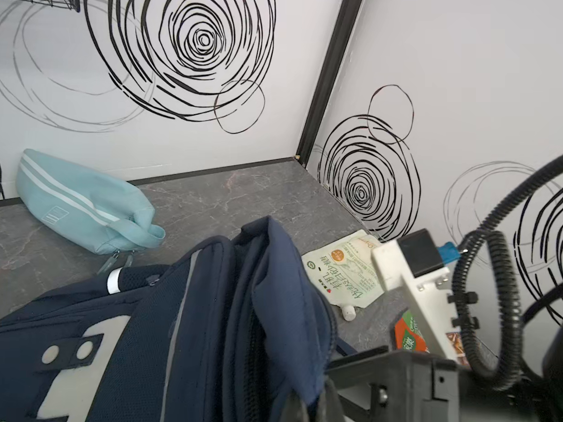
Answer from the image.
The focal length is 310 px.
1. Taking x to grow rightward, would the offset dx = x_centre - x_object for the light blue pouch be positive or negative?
positive
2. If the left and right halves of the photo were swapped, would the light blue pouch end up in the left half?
no
